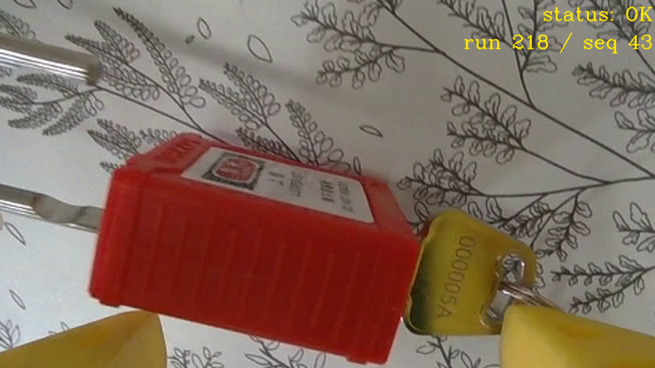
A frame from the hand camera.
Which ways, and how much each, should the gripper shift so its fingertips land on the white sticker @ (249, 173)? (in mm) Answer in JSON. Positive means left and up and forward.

{"left_mm": 14, "up_mm": 26, "forward_mm": 11}

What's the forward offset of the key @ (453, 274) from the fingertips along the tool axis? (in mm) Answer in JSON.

{"answer_mm": 15}

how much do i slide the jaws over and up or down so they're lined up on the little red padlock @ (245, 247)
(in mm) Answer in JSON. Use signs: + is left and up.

{"left_mm": 12, "up_mm": 25}

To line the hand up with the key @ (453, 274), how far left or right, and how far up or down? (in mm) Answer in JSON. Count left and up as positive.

{"left_mm": -24, "up_mm": 0}

